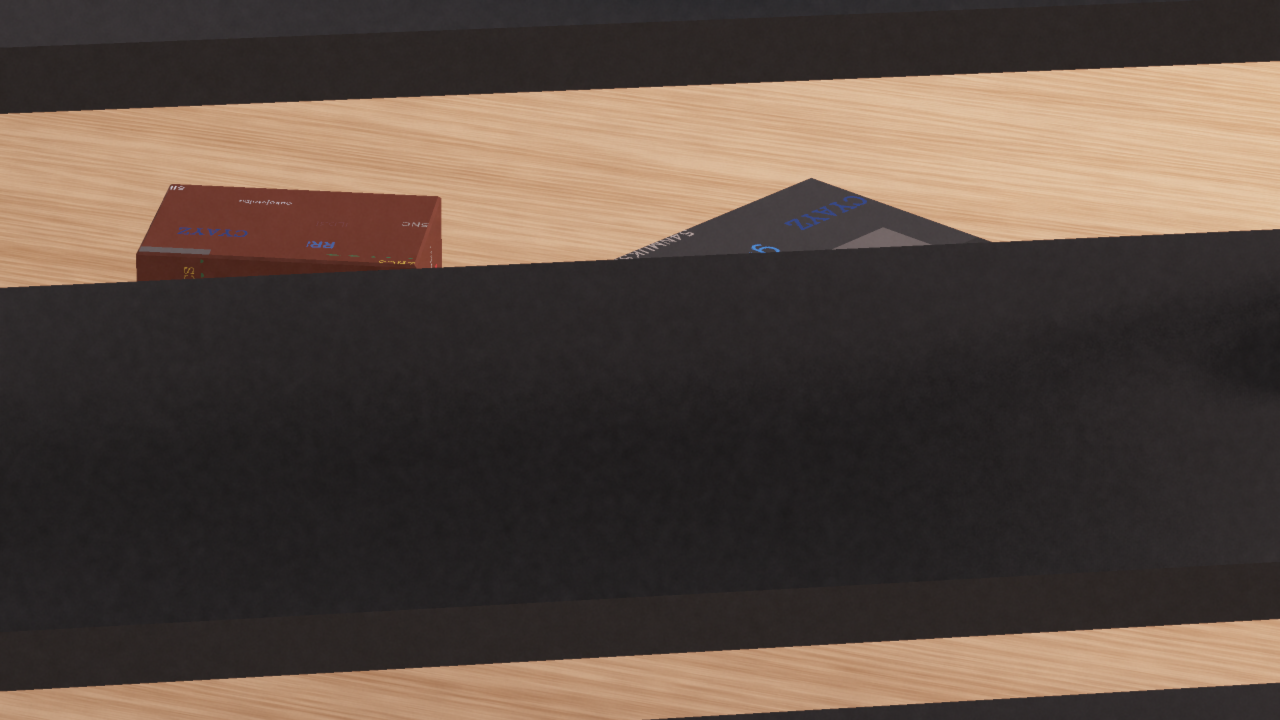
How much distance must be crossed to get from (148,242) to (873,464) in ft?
1.141

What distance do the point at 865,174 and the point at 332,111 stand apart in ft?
0.630

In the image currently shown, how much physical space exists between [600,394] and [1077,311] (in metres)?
0.126

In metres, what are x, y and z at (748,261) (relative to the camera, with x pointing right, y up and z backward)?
(0.027, 0.024, -1.182)

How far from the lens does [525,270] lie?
117.6 centimetres

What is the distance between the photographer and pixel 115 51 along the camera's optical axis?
37.38 inches

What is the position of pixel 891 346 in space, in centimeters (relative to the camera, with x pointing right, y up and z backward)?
(6.0, 0.3, -113.6)

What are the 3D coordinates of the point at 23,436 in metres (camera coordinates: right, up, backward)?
(-0.141, -0.017, -1.086)

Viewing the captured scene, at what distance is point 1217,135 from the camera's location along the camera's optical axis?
165.2 centimetres

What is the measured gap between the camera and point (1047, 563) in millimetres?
1033

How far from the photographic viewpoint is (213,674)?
1.011 metres

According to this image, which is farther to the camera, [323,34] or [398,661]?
[398,661]

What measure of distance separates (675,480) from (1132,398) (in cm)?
11.7

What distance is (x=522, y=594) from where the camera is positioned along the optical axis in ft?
3.339

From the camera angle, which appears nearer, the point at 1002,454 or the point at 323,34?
the point at 323,34

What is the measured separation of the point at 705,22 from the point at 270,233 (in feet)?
1.383

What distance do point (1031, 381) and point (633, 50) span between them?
19.3 cm

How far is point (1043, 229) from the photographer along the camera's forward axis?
1.574 meters

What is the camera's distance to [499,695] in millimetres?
1279

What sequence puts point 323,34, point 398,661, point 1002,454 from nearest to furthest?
point 323,34 < point 398,661 < point 1002,454

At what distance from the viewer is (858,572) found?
1.028 m

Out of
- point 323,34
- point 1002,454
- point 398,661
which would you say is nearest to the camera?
point 323,34

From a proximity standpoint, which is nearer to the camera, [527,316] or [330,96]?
[330,96]
